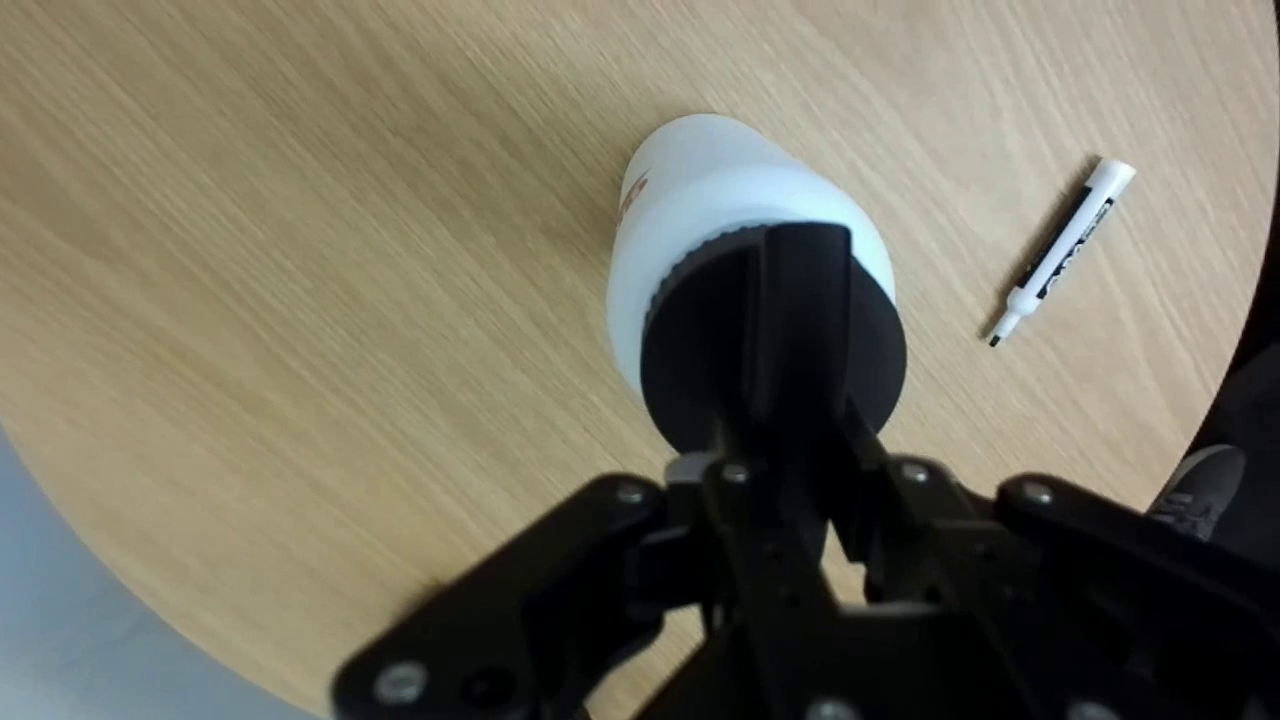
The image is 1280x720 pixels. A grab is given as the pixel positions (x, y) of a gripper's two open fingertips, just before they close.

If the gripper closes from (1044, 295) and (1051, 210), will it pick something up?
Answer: No

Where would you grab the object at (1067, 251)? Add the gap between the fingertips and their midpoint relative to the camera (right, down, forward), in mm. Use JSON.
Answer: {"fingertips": [[1022, 243], [1071, 268]], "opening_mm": 36, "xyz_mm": [232, -62, 424]}

